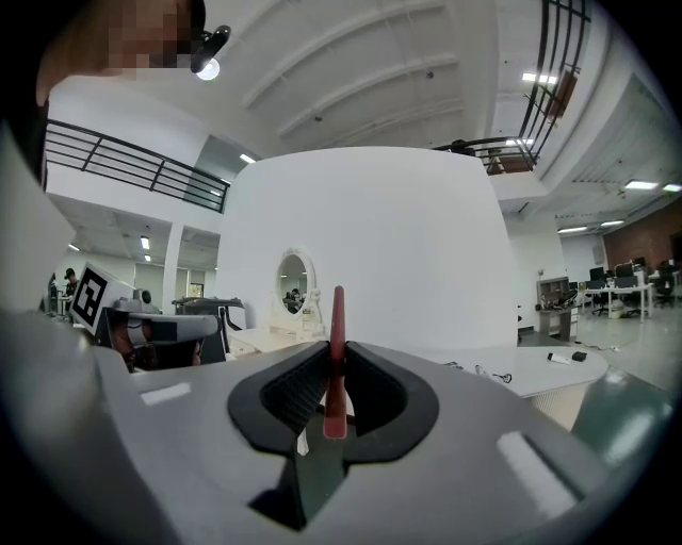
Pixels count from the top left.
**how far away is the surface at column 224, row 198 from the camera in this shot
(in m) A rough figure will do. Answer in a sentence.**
The distance between the lens and the surface at column 224, row 198 is 3.0m.

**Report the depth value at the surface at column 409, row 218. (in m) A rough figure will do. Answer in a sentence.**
The estimated depth of the surface at column 409, row 218 from the camera is 1.1m.

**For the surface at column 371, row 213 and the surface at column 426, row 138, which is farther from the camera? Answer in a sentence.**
Between the surface at column 371, row 213 and the surface at column 426, row 138, the greater distance from the camera belongs to the surface at column 426, row 138.

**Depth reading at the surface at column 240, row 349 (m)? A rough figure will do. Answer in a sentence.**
The distance between the camera and the surface at column 240, row 349 comes out to 1.2m.

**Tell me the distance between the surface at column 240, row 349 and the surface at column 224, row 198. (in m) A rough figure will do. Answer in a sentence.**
distance from the surface at column 240, row 349 to the surface at column 224, row 198 is roughly 3.4m

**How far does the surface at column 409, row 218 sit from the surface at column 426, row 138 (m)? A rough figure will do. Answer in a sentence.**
The vector from the surface at column 426, row 138 to the surface at column 409, row 218 has a length of 5.5m.

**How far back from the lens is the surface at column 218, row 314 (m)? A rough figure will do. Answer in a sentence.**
Along the camera's viewing axis, the surface at column 218, row 314 is 1.4m out.

